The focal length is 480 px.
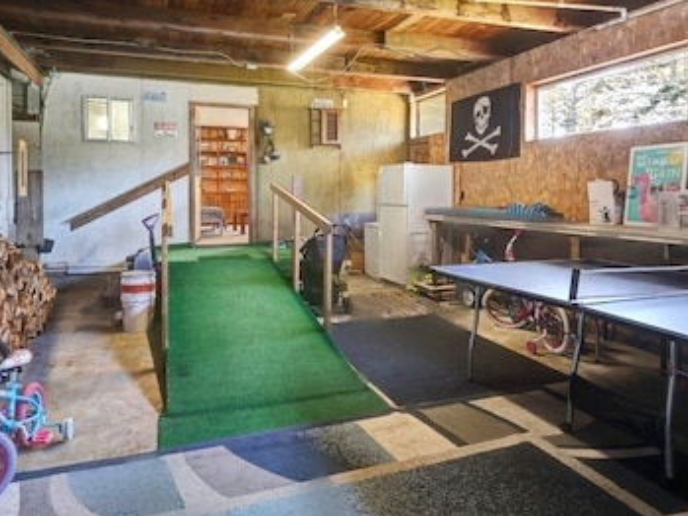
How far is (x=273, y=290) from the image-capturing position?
505 cm

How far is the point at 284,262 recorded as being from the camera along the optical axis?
6.11 m

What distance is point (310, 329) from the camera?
14.3 ft

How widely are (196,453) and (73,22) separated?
481cm

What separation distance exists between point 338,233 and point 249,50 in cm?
295

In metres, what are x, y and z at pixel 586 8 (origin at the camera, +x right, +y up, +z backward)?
(2.34, 2.42, -4.41)

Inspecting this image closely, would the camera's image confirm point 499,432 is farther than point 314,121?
No

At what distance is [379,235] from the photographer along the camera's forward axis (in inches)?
291

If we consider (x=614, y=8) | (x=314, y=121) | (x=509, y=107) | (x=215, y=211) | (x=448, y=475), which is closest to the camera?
(x=448, y=475)

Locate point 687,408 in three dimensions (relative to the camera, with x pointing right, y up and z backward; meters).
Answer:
(2.33, -1.00, -3.47)

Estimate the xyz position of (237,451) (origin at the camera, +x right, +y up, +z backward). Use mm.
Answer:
(-603, -1063, -2881)

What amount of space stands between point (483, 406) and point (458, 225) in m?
3.82

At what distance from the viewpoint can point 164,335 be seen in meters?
4.02

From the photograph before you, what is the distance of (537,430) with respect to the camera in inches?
123

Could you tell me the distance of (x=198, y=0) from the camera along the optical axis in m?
4.70

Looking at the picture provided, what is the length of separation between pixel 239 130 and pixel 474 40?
5204mm

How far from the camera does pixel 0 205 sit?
5.55 meters

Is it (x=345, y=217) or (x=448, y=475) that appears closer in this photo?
(x=448, y=475)

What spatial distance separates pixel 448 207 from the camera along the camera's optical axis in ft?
22.7

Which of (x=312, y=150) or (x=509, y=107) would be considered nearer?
(x=509, y=107)

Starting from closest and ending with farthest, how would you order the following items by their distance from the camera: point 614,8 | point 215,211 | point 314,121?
point 614,8 < point 314,121 < point 215,211

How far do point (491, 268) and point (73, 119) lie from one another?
238 inches

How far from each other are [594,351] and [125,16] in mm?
5611
